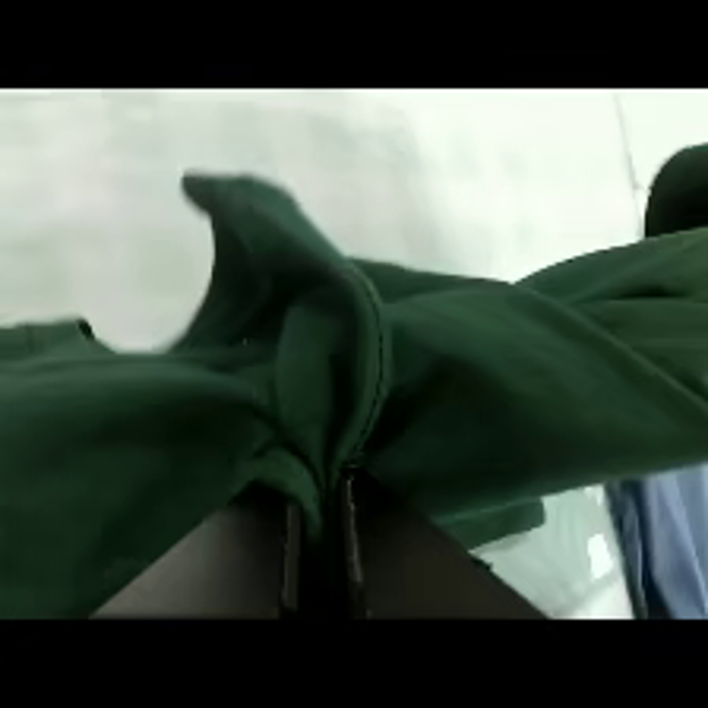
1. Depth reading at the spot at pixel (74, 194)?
399 mm.
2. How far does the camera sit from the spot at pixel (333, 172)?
532 mm.
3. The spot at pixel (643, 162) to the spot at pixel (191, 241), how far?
627 mm.
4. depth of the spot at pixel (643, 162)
864 mm.
